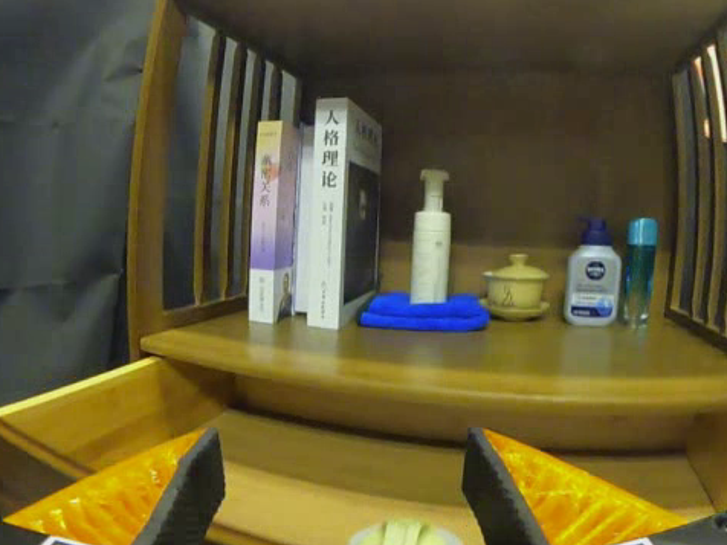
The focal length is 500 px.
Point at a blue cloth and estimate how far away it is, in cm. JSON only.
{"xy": [388, 313], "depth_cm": 50.8}
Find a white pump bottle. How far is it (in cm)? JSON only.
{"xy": [429, 222], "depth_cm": 56.3}
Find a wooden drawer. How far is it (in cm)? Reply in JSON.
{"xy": [321, 481], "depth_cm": 35.1}
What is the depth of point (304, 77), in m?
0.695
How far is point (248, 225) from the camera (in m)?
0.554
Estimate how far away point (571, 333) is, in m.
0.480
